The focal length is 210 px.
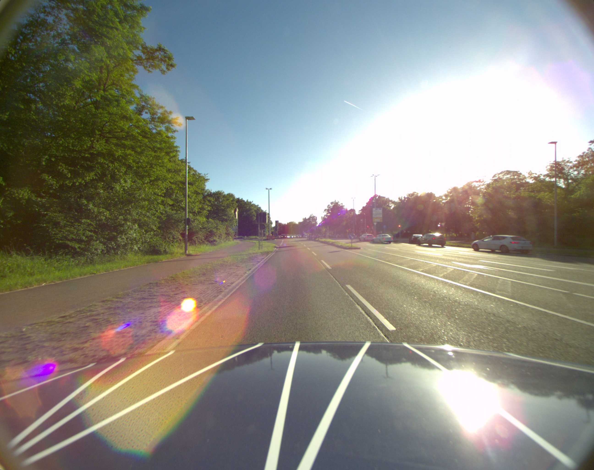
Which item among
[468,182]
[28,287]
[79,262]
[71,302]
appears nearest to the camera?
[71,302]

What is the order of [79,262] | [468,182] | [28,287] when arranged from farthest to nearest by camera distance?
1. [468,182]
2. [79,262]
3. [28,287]

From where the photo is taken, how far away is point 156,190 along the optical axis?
16502mm

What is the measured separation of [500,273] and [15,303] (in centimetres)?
1467

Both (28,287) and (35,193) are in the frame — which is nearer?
(28,287)

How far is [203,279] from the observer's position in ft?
27.4

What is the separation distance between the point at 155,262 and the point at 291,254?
8956 mm

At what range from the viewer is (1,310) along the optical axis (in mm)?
4691

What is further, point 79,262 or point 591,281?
point 79,262

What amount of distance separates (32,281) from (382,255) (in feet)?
53.9

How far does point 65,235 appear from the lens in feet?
27.3

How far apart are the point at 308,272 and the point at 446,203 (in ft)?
271

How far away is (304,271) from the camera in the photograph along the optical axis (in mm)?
9425

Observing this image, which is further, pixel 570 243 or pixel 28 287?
pixel 570 243

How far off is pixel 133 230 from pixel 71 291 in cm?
604

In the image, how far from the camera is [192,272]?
383 inches

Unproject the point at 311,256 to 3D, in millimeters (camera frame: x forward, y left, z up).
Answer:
(14541, -950, -1346)

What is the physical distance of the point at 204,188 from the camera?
92.6 ft

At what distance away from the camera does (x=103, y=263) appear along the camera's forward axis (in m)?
10.0

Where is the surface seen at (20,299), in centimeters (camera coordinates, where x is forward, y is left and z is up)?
(536, 715, -160)

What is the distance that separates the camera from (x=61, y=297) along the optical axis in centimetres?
571

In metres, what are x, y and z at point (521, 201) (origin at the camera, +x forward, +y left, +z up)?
(28.18, -30.16, 4.80)

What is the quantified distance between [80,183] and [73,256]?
432 cm
